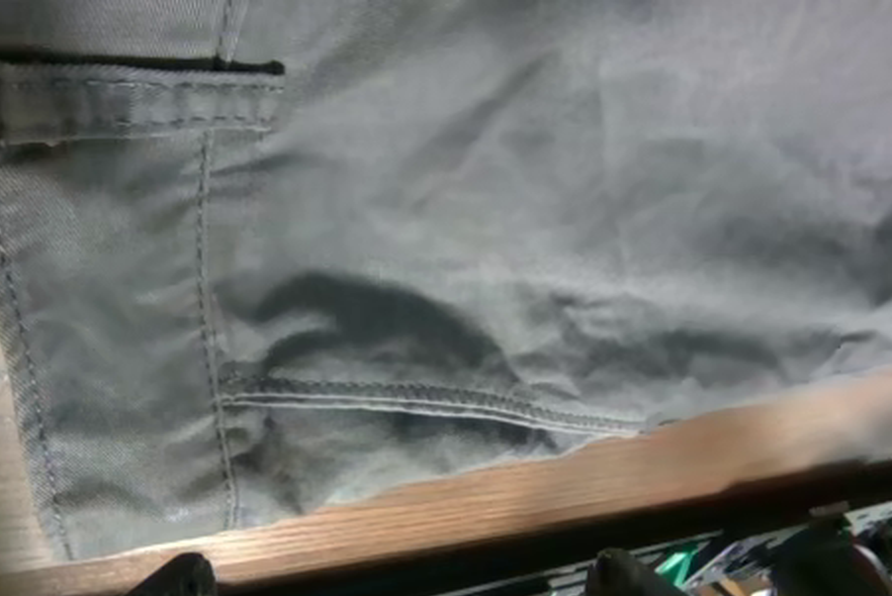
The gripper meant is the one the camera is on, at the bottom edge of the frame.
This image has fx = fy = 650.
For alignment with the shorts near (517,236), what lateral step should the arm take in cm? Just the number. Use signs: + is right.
2.9
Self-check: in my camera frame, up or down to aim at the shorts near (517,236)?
up
